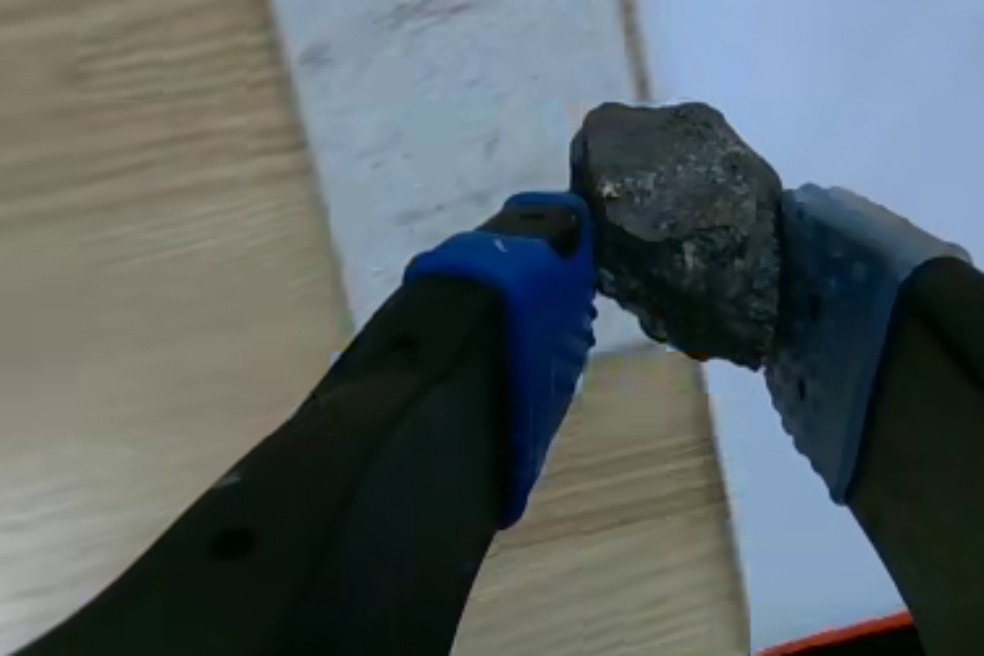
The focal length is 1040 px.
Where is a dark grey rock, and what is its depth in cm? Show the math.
Location: (683, 200)
Opposite edges: (676, 106), (676, 347)
Apparent size = 347 − 106 = 241 px
Real size ≈ 3.1 cm
Distance from the camera = focal length × real size / apparent size = 1040 × 3.1 / 241 = 13.4 cm
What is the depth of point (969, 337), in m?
0.098
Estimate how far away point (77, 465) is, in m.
0.205
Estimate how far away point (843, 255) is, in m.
0.114
